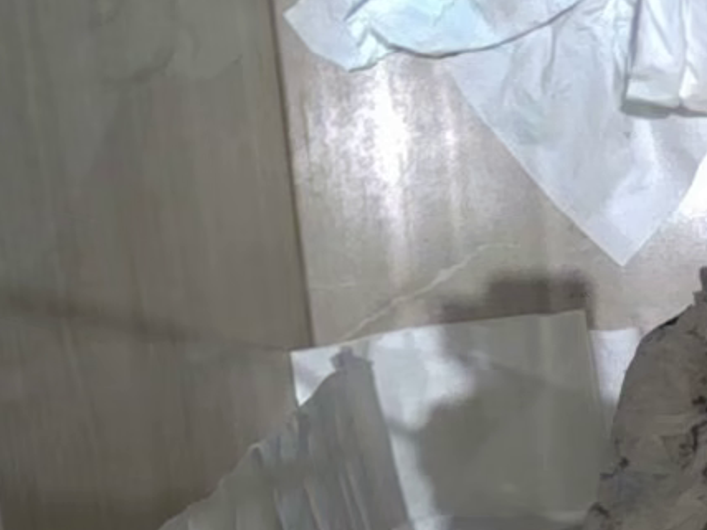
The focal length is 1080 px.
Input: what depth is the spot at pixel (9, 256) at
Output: 0.357 meters
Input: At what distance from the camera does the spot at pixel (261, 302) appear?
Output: 0.553 meters
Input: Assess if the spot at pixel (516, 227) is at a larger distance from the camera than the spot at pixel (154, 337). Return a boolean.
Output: true
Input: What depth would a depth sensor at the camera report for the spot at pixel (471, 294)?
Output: 0.589 meters
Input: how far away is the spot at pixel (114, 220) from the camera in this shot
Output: 0.423 meters
